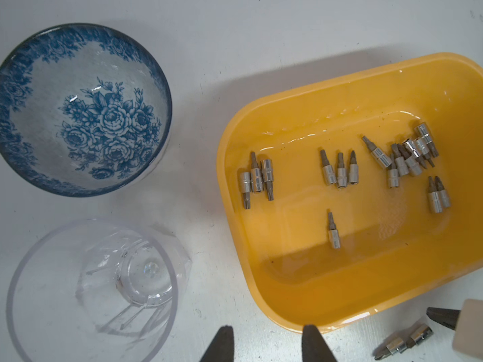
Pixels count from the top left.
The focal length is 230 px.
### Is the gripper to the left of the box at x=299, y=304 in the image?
Yep

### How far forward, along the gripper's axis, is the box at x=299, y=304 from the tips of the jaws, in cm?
6.9

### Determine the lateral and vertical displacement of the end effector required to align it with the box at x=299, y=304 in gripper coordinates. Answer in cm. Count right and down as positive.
4.3, 7.3

